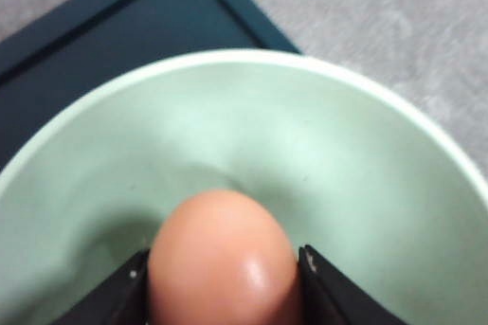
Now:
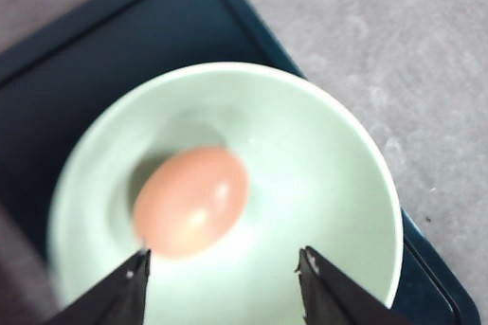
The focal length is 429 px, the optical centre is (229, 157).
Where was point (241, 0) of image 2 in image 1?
[244, 0]
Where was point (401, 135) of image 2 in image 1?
[475, 156]
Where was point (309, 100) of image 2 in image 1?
[350, 100]
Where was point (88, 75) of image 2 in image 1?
[50, 105]
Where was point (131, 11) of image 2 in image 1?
[105, 24]
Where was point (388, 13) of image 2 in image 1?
[435, 5]
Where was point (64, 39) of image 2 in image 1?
[19, 61]
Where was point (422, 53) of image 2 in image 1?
[486, 50]
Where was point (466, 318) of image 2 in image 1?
out of view
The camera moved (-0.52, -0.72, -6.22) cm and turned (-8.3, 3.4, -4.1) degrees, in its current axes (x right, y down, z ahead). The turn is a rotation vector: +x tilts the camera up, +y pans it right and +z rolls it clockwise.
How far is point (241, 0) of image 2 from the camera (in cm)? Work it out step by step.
In image 1: (244, 0)
Lens distortion: small
Without the rotation = (244, 0) rotated by (8.3, -3.4, 4.1) degrees = (233, -74)
Shift in y = -74 - 0 = -74 px
Pixels from centre = -74 - 157 = -231 px
Depth = (focal length × move down - pixels from centre × move ahead) / shift = (429 × (-0.72) - (-231) × (-6.22)) / (-74) = (-308.88 - 1436.82) / (-74) = -1745.7 / (-74) = 23.6 cm
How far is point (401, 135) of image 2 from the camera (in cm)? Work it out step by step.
In image 1: (475, 156)
Lens distortion: small
Without the rotation = (475, 156) rotated by (8.3, -3.4, 4.1) degrees = (446, 111)
Shift in x = 446 - 401 = 45 px
Pixels from centre = 446 - 229 = 217 px
Depth = (focal length × move right - pixels from centre × move ahead) / shift = (429 × (-0.52) - 217 × (-6.22)) / 45 = (-223.08 - (-1349.74)) / 45 = 1126.66 / 45 = 25.0 cm
